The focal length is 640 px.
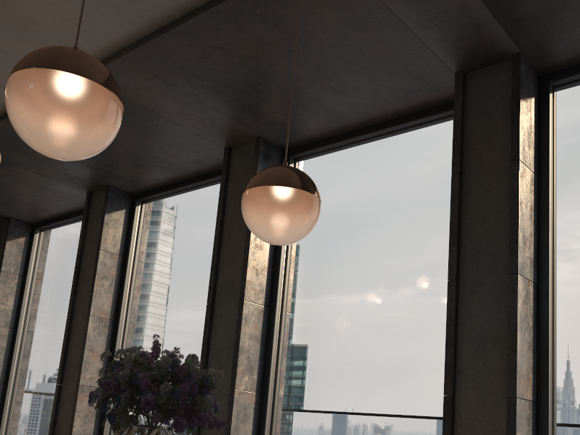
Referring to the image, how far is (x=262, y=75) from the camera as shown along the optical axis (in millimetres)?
3914

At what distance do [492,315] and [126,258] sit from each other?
3.74 m

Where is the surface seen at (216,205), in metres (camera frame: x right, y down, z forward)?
(-0.59, -0.09, 5.27)

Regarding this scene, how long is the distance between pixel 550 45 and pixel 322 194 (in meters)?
1.76

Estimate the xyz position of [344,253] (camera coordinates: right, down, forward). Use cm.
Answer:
(36, 24, 422)

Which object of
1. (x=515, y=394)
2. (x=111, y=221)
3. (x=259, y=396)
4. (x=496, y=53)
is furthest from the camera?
(x=111, y=221)

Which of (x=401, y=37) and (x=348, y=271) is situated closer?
(x=401, y=37)

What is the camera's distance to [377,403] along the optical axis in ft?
12.1

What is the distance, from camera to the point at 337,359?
3.98m

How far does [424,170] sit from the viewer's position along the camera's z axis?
3.99m

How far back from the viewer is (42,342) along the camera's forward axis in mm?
6550

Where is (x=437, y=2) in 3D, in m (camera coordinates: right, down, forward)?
(0.70, -1.01, 3.14)

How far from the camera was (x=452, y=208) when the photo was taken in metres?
3.42

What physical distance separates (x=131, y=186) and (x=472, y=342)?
3.74 metres

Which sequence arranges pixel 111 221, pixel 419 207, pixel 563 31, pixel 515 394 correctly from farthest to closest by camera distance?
1. pixel 111 221
2. pixel 419 207
3. pixel 563 31
4. pixel 515 394

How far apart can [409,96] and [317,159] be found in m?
0.92

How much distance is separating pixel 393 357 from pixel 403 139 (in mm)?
1416

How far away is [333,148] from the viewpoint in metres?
4.58

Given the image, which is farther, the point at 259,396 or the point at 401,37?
the point at 259,396

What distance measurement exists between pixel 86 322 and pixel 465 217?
3.58 metres

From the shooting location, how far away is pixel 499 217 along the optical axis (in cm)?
324

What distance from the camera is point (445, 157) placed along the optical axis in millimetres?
3914

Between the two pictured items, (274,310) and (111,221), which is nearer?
(274,310)
